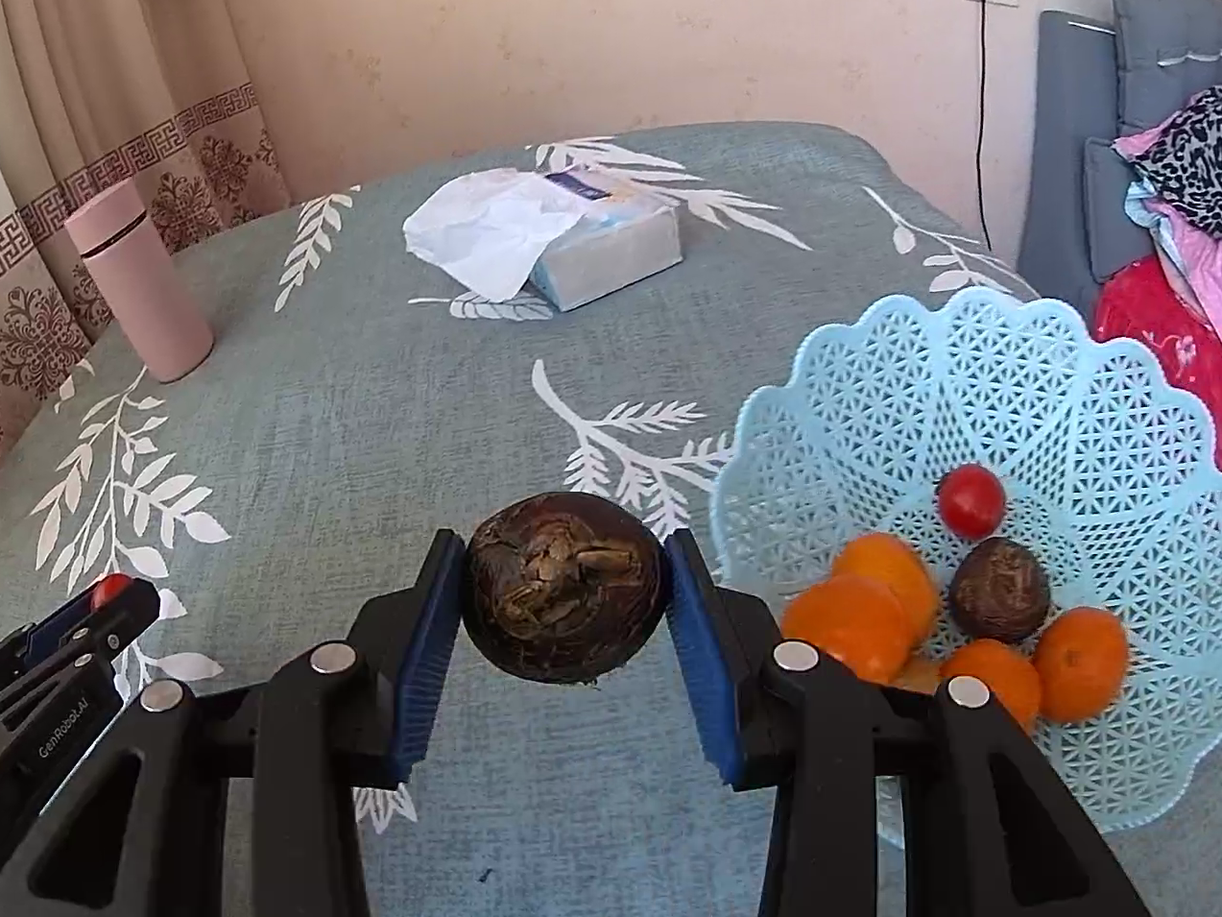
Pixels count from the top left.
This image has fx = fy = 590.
Operator: If the photo were cut vertically halfway between the dark brown round fruit seen at (563, 599) and the tall pink flask seen at (114, 235), would the dark brown round fruit seen at (563, 599) be on the left or right piece?
Robot: Right
Operator: If the tissue pack seen at (621, 239) started tipping sideways toward the tall pink flask seen at (114, 235), which side of the tissue pack seen at (621, 239), right or left as the camera sees it, would need a brace?
Robot: Left
Operator: To stretch a string straight from the camera to one object, which needs the shorter string, the tissue pack seen at (621, 239) or the dark brown round fruit seen at (563, 599)?
Robot: The dark brown round fruit
Operator: If the camera's view of one object were obstructed by the other after lining them up, which would be getting obstructed, the dark brown round fruit seen at (563, 599) or the tissue pack seen at (621, 239)?
Robot: The tissue pack
Operator: If the robot collected items in top-down order as shown in the photo, which of the dark brown round fruit seen at (563, 599) or the tall pink flask seen at (114, 235) would be collected earlier?
Robot: The tall pink flask
Operator: Sweeping your eyes across from the left edge, would the light blue lattice basket seen at (888, 391) be seen before or after the midpoint?
Robot: After
